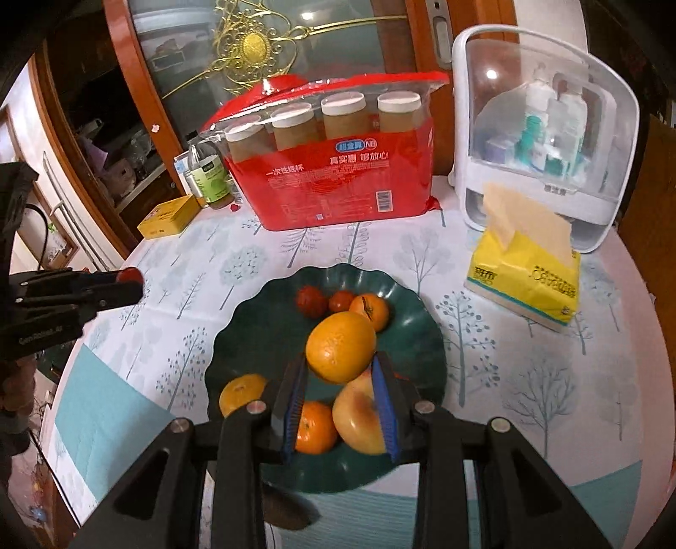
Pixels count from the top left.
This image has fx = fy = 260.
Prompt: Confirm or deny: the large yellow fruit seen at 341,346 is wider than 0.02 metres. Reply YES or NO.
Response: YES

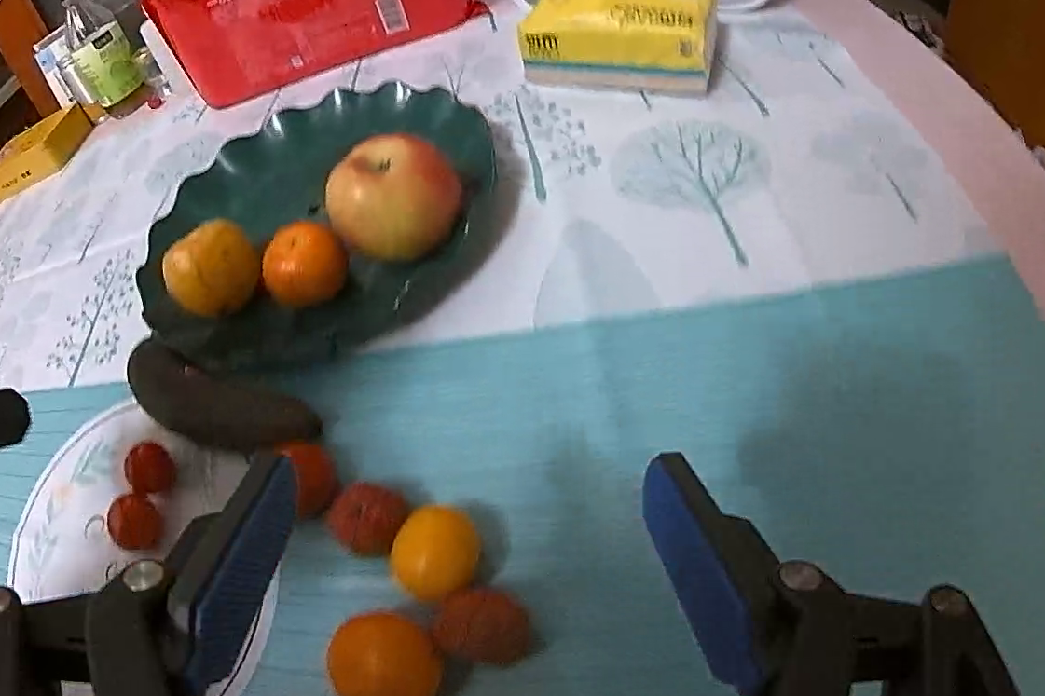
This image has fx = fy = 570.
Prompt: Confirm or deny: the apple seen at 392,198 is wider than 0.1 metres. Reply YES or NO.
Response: NO

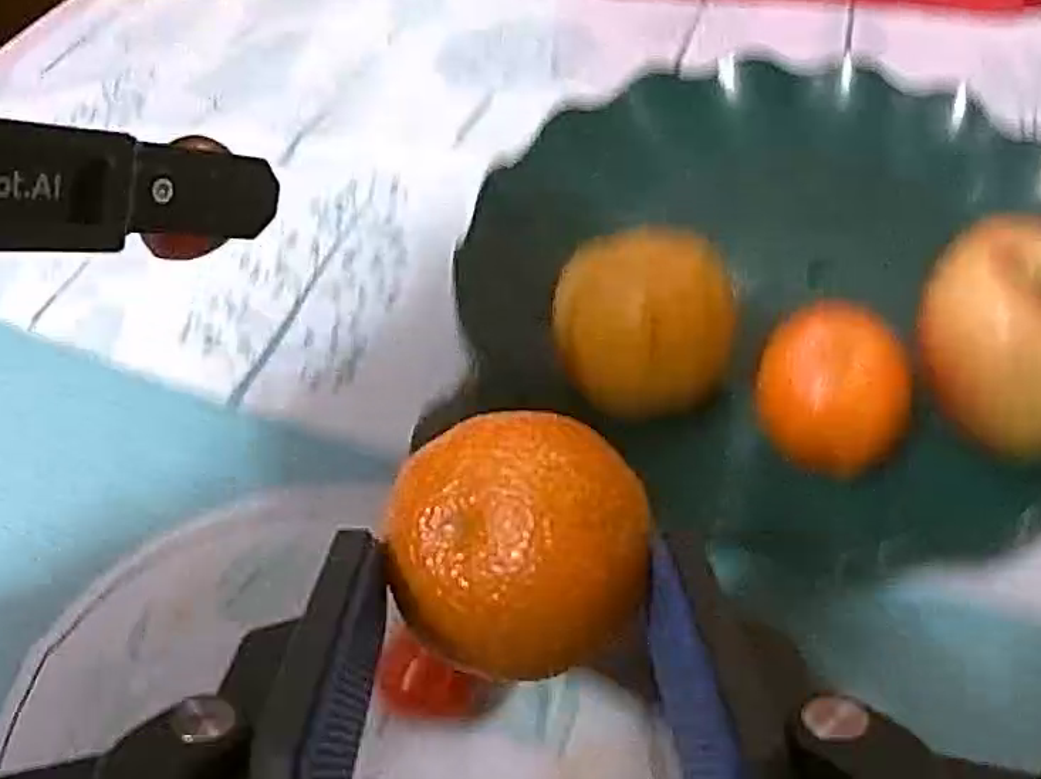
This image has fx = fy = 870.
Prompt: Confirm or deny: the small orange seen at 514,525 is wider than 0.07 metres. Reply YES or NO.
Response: NO

